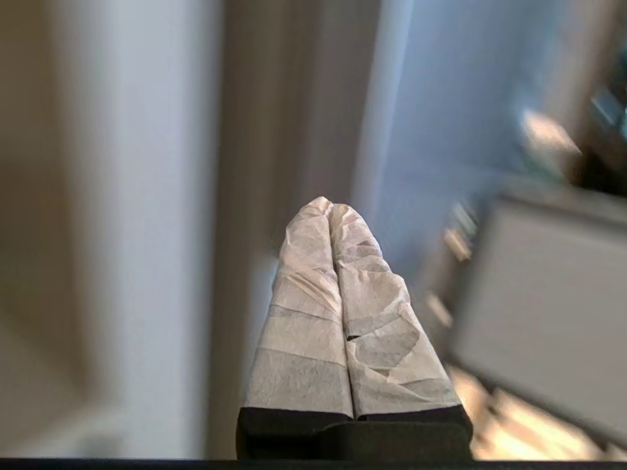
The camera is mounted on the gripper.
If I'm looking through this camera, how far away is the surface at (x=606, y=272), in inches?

It's roughly 25.1 inches from the lens.

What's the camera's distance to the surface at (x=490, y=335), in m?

It's 0.754 metres away.

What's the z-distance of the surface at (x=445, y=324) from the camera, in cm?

It's 80.1 centimetres away.

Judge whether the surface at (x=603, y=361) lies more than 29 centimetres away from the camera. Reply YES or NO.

YES

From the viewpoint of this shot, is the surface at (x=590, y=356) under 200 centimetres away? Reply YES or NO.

YES

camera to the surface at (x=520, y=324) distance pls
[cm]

72.2 centimetres or so.

